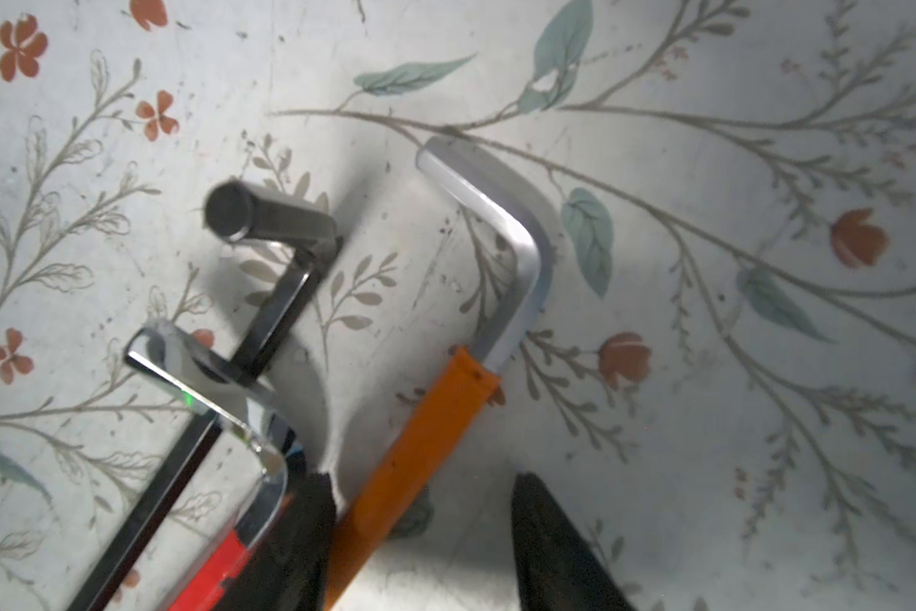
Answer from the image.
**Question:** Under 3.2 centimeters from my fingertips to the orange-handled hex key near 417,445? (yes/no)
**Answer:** Yes.

